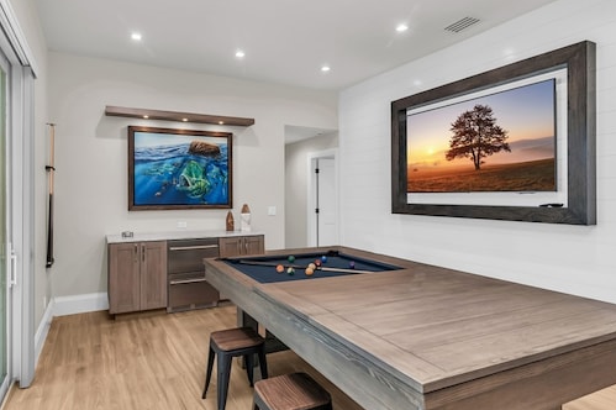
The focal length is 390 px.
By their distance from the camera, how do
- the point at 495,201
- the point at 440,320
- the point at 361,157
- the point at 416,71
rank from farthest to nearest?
1. the point at 361,157
2. the point at 416,71
3. the point at 495,201
4. the point at 440,320

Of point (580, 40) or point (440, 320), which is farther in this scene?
point (580, 40)

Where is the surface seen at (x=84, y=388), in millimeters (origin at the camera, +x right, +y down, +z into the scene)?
(-1546, 1268, 2578)

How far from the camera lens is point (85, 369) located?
2.86m

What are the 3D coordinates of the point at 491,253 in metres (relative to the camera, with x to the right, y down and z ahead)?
(1.76, 0.47, 3.92)

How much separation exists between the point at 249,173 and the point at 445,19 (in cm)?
290

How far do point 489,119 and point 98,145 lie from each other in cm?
421

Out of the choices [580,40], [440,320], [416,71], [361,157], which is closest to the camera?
[440,320]

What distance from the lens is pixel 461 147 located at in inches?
167

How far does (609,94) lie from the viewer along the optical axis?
311cm

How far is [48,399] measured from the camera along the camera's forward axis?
7.91 feet

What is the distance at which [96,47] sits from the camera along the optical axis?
13.1 ft

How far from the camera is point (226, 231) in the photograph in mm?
4854

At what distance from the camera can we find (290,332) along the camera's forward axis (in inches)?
68.7

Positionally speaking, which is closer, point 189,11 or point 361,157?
point 189,11

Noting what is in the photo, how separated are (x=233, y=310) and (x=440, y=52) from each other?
3.73 meters

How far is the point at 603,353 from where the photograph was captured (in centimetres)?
146

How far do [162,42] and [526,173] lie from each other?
12.2 ft

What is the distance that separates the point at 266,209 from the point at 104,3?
3.10 metres

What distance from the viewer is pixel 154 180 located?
4.62m

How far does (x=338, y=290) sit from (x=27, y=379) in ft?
7.52

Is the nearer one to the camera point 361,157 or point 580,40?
point 580,40

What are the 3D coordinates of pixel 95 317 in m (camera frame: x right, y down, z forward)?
(-2.32, 1.23, 4.07)
